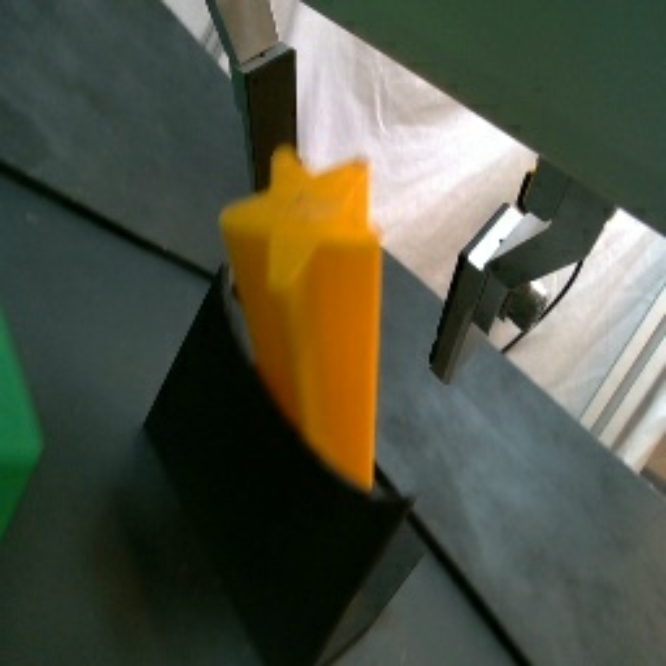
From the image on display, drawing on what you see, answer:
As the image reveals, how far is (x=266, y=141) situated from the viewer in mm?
149

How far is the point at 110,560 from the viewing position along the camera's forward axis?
0.140 metres

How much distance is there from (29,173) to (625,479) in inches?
21.80

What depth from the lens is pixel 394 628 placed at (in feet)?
0.745

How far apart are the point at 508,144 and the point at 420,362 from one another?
1.045 feet

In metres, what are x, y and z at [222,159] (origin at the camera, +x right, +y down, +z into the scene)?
(-0.124, -0.160, 0.492)

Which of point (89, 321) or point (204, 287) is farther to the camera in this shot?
point (204, 287)

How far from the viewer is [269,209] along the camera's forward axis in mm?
134

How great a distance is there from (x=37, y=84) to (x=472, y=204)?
52.5 centimetres

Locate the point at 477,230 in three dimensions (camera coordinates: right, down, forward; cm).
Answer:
(22.3, -11.6, 59.4)

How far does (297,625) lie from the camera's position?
15.0 cm

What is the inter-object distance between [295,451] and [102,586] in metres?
0.072

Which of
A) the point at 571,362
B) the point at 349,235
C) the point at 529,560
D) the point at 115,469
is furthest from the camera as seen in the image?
the point at 571,362

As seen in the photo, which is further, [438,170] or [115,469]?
[438,170]

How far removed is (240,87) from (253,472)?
0.110 meters

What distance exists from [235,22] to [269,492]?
12.7 cm

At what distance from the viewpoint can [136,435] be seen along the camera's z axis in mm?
196

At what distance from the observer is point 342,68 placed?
80.0cm

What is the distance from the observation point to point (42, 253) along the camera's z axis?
0.258m

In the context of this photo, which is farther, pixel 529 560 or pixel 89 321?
pixel 529 560

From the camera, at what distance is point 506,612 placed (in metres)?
0.315

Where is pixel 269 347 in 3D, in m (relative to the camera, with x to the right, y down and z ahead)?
(-0.020, 0.003, 0.148)

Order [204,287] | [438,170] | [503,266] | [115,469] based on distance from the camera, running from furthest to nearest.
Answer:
[438,170] > [204,287] > [115,469] > [503,266]
